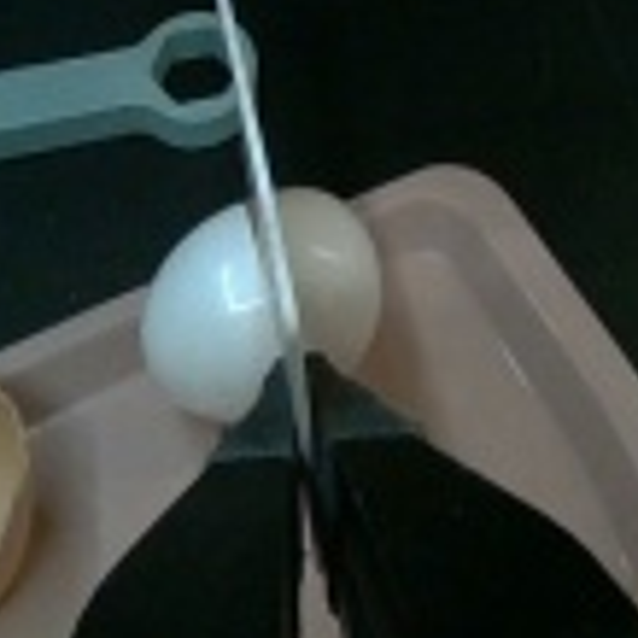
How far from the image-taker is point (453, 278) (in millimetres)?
238

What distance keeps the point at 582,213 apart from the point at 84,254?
0.442 feet

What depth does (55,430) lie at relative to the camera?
0.216m

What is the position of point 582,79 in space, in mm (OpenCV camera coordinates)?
(79, -54, 276)

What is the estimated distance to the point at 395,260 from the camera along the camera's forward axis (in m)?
0.240

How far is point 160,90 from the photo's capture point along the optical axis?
0.869 feet

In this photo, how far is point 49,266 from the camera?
0.238 metres

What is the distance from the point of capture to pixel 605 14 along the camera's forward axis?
0.289m

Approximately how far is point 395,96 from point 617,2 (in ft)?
0.262

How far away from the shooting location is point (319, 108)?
269 mm

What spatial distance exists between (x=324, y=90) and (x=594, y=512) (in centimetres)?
12.1

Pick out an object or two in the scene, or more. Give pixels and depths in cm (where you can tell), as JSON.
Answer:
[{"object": "knife", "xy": [260, 160]}, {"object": "pink tray", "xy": [553, 430], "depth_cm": 21.8}, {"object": "white egg", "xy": [324, 278]}]

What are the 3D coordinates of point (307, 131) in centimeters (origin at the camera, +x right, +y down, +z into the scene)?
(-0.3, -4.1, 26.5)

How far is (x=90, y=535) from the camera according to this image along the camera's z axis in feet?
0.674

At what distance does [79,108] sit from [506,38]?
0.428 ft
